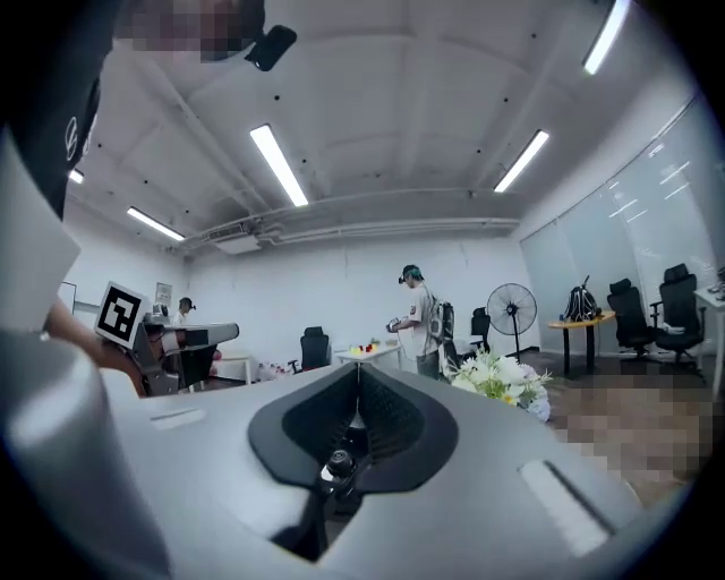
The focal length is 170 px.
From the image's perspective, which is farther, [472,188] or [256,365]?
[256,365]

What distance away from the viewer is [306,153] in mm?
2301

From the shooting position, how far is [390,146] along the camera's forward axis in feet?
7.87

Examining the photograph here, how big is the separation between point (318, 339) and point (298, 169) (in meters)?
3.00

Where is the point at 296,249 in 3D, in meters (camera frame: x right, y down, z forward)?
(-1.402, -0.742, 3.538)

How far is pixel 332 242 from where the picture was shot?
11.567 feet

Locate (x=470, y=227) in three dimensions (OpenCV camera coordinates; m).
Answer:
(2.219, -1.157, 3.043)

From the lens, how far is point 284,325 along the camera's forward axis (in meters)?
3.16

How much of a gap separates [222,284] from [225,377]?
2.17 meters

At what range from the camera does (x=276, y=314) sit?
322.1cm

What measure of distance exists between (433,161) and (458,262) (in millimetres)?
2066

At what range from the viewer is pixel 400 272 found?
10.814 feet

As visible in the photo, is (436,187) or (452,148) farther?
(436,187)

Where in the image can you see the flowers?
(499, 377)

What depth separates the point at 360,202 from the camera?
11.568 ft

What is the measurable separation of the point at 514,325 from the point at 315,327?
3.34 meters

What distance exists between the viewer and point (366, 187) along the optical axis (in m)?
3.31

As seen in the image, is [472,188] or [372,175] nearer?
[472,188]
